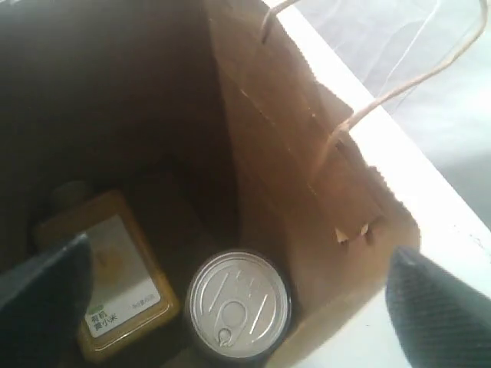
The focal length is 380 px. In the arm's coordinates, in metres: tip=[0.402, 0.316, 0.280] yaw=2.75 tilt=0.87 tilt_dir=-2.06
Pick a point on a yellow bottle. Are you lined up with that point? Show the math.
Yellow bottle: at (139, 302)
Going straight down, the gripper lands at: (201, 341)
Gap right in the image ≈ -0.051 m
Gap up in the image ≈ 0.019 m
Image right, in the arm's axes = (cos(yaw), sin(yaw)) = (cos(2.75), sin(2.75)) = (-0.924, 0.382)
Image up, in the arm's axes = (-sin(yaw), cos(yaw)) = (-0.382, -0.924)
Move = gap right × image right + gap up × image up = -0.051 × (-0.924, 0.382) + 0.019 × (-0.382, -0.924) = (0.040, -0.037) m
Goal = tip + move = (0.402, 0.316) + (0.040, -0.037) = (0.442, 0.279) m
Length of the move = √(0.040² + (-0.037)²) = 0.054 m
Lined up (within 0.02 m)? 0.054 ≥ 0.02, so no
